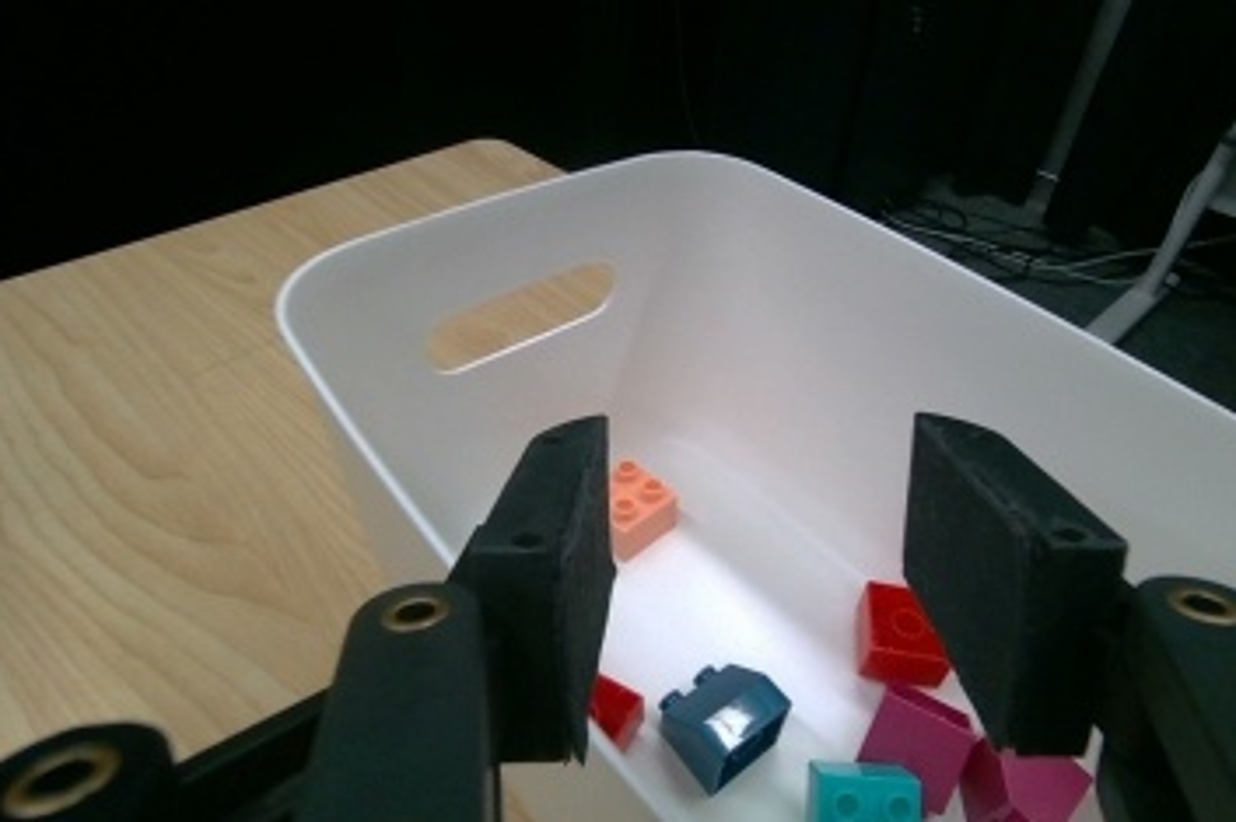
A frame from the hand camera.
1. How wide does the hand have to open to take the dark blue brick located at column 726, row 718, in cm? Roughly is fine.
4 centimeters, roughly.
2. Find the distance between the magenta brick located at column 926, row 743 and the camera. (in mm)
Somewhere near 246 millimeters.
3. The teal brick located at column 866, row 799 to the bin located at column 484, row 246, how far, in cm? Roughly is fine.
Around 21 centimeters, point to point.
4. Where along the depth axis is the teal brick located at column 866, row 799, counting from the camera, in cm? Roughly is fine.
It's about 23 centimeters away.
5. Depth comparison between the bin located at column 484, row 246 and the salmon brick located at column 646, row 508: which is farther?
It would be the salmon brick.
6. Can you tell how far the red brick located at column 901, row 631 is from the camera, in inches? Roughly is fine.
Somewhere near 11 inches.
